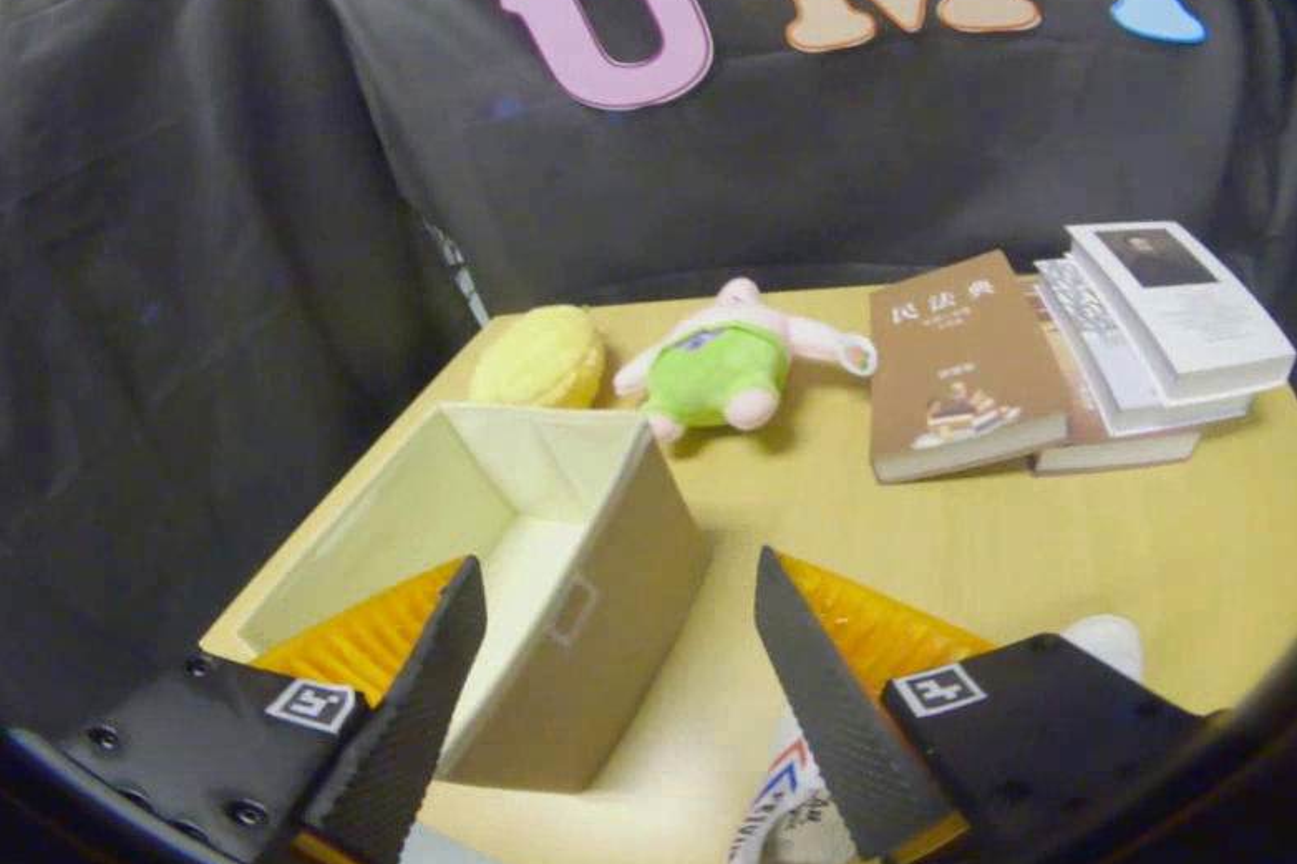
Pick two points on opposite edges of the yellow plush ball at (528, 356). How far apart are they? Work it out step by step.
Physical size: about 14.4 cm
Edges: (483, 356), (604, 356)
Size in pixels = 604 - 483 = 121 px
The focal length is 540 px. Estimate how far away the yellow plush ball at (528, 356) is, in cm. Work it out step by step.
Distance = focal length * physical size / size in pixels = 540 * 14.4 / 121 = 64.3 cm
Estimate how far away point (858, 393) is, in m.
0.501
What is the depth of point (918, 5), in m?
0.467
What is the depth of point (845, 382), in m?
0.521
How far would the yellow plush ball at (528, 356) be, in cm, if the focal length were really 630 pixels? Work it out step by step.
Distance = focal length * physical size / size in pixels = 630 * 14.4 / 121 = 75.0 cm
